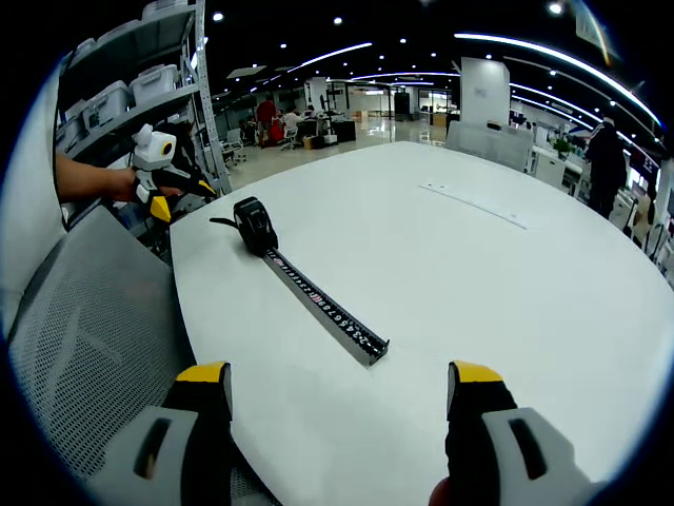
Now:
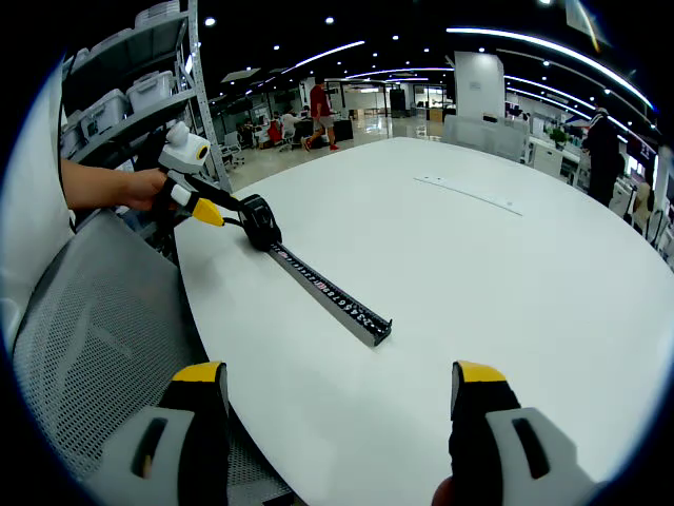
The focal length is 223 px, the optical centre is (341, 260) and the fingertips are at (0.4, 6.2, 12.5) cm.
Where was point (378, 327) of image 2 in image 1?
[375, 347]
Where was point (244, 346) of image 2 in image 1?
[236, 357]
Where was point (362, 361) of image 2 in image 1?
[358, 375]
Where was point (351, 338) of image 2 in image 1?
[346, 356]
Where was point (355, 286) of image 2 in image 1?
[352, 300]
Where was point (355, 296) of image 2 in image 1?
[351, 312]
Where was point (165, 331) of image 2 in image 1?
[156, 337]
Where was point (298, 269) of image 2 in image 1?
[293, 279]
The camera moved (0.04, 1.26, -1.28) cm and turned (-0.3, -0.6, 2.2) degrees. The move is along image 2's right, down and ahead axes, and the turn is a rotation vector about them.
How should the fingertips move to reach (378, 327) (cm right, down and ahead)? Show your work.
Match in image 1: (375, 347)
Lens distortion: too large to triangulate
Estimated depth ≈ 21.1 cm
Right of the camera ≈ 3.7 cm
Down from the camera ≈ 6.6 cm
Offset = (right, down, depth) - fingertips = (3.7, 6.6, 21.1) - (0.4, 6.2, 12.5) = (3.3, 0.4, 8.6) cm
Between the fingers? no
